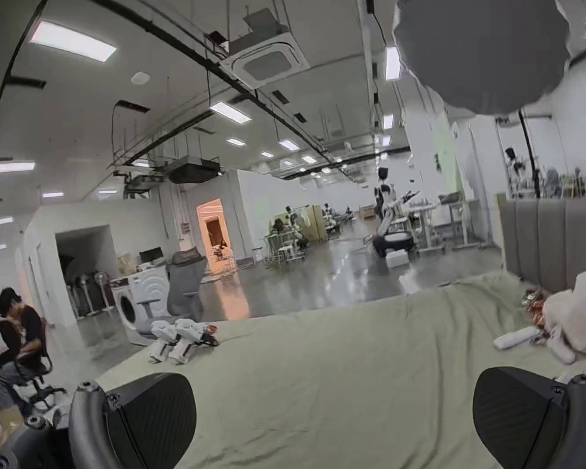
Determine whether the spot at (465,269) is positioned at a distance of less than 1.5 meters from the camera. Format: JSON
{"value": false}
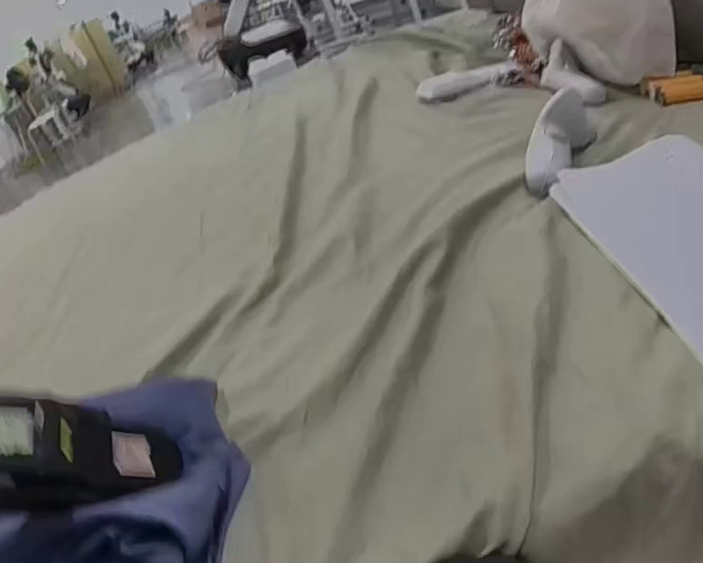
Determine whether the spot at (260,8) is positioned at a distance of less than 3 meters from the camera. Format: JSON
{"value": false}
